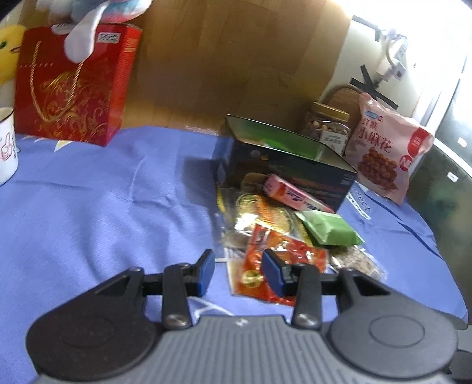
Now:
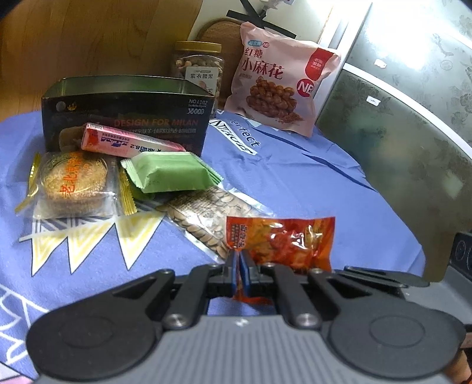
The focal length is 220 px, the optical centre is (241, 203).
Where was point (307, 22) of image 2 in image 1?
[407, 94]
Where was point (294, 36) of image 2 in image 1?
[397, 107]
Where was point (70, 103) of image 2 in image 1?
[263, 154]
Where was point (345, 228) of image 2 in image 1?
[421, 287]
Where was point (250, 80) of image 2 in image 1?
[364, 148]
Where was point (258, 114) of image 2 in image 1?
[365, 179]
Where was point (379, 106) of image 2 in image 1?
[457, 182]
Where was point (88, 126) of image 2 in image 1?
[277, 179]
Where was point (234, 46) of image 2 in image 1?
[352, 112]
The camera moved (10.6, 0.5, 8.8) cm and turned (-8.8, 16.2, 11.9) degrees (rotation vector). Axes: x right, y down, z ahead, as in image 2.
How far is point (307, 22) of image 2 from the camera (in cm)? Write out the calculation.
In image 1: (407, 94)
Lens distortion: too large to triangulate
Depth by eye ≈ 46.0 cm
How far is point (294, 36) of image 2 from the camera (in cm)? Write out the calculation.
In image 1: (397, 107)
Lens distortion: too large to triangulate
Depth by eye ≈ 48.1 cm
